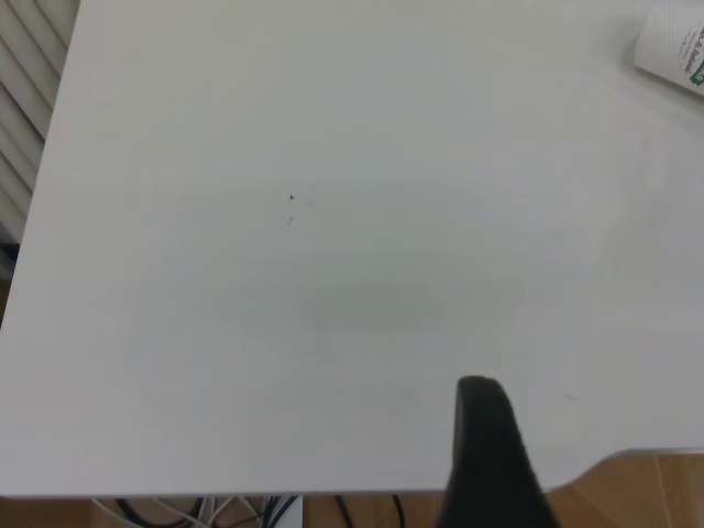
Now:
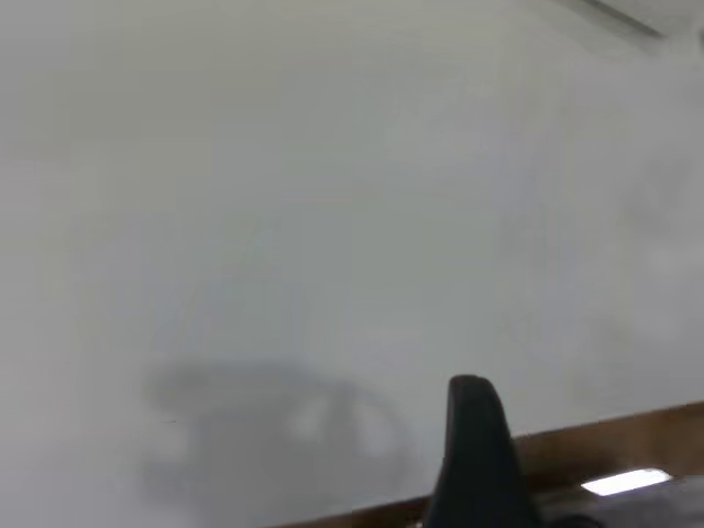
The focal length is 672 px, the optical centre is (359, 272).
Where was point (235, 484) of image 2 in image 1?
[345, 453]
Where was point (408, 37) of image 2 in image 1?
[535, 111]
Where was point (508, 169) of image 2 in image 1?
[620, 216]
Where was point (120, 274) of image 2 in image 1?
[274, 265]
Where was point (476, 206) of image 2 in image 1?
[589, 243]
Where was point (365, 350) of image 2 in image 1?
[477, 352]
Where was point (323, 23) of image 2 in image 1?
[464, 98]
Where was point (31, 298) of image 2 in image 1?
[201, 275]
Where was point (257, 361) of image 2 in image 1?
[378, 348]
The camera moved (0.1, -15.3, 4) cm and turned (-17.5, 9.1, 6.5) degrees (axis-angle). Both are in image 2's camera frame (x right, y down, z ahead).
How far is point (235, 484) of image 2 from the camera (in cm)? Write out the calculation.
Match in image 1: (345, 453)
Lens distortion: small
With the camera's turn undone = (345, 453) rotated by (17.5, -9.1, -6.5) degrees = (247, 251)
Shift in y = 251 - 484 = -233 px
Pixels from centre = 251 - 272 = -21 px
Depth = (focal length * move down - pixels from centre * move ahead) / shift = (672 * (-15.3) - (-21) * 4) / (-233) = (-10281.6 - (-84)) / (-233) = -10197.6 / (-233) = 43.8 cm
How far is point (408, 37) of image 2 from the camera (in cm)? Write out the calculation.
Match in image 1: (535, 111)
Lens distortion: small
With the camera's turn undone = (535, 111) rotated by (17.5, -9.1, -6.5) degrees = (406, -139)
Shift in y = -139 - 37 = -176 px
Pixels from centre = -139 - 272 = -411 px
Depth = (focal length * move down - pixels from centre * move ahead) / shift = (672 * (-15.3) - (-411) * 4) / (-176) = (-10281.6 - (-1644)) / (-176) = -8637.6 / (-176) = 49.1 cm
